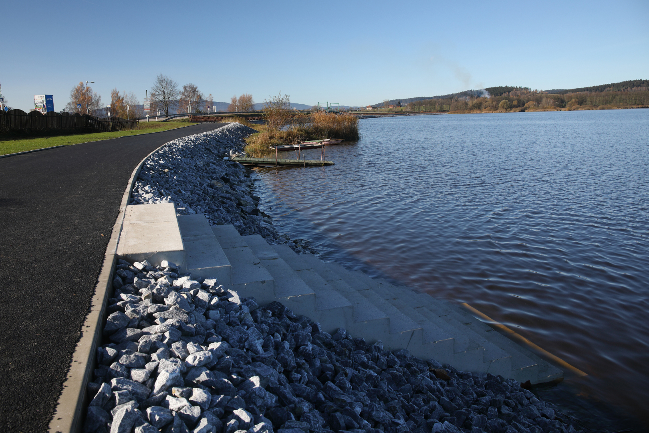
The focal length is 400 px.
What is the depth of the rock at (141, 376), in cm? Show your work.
Endpoints: (130, 374), (150, 374)
Actual size ≈ 12.9 cm
Size in pixels = 150 − 130 = 20 px
Distance from the camera = focal length × actual size / size in pixels = 400 × 12.9 / 20 = 258.0 cm
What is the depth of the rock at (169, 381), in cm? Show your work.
Endpoints: (152, 391), (183, 381)
Actual size ≈ 20.8 cm
Size in pixels = √((183 − 152)² + (391 − 381)²) = 33 px
Distance from the camera = focal length × actual size / size in pixels = 400 × 20.8 / 33 = 252.1 cm
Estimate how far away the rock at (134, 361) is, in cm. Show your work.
Endpoints: (118, 361), (145, 361)
Actual size ≈ 18.3 cm
Size in pixels = 145 − 118 = 27 px
Distance from the camera = focal length × actual size / size in pixels = 400 × 18.3 / 27 = 271.1 cm
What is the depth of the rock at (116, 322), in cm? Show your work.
Endpoints: (102, 333), (129, 318)
Actual size ≈ 24.4 cm
Size in pixels = √((129 − 102)² + (333 − 318)²) = 31 px
Distance from the camera = focal length × actual size / size in pixels = 400 × 24.4 / 31 = 314.8 cm
